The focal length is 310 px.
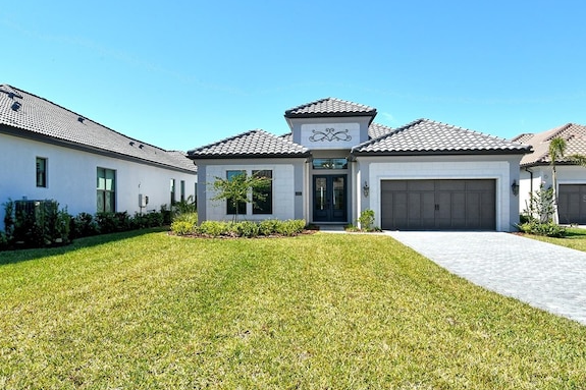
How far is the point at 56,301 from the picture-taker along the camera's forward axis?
4.85 meters

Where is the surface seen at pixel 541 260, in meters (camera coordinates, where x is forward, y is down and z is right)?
(8.08, 1.73, 6.57)

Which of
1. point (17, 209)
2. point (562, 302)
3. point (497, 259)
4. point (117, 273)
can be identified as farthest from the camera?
point (17, 209)

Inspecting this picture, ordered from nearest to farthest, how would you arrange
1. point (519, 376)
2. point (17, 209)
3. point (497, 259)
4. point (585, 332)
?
point (519, 376)
point (585, 332)
point (497, 259)
point (17, 209)

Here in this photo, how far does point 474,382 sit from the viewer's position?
2.87 meters

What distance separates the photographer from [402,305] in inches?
188

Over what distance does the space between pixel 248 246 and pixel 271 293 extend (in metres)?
4.37

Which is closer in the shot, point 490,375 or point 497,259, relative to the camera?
point 490,375

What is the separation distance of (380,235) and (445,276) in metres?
5.81

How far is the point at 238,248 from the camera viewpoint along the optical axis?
9233mm

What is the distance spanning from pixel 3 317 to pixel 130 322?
1834 mm

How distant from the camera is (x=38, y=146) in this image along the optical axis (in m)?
11.5

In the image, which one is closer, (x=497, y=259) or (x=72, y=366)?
(x=72, y=366)

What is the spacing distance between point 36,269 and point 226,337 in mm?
5808

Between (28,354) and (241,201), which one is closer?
(28,354)

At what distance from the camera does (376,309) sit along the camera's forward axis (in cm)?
467

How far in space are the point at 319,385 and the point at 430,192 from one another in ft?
41.6

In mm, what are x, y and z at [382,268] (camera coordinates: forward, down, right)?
(7105, 1711, 2083)

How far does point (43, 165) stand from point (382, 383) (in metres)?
14.1

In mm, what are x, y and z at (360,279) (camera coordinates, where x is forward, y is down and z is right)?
(6227, 1729, 1370)

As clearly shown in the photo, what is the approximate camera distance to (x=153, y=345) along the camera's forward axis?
3528 mm

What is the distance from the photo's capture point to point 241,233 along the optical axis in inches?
468

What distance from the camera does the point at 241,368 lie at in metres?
3.09
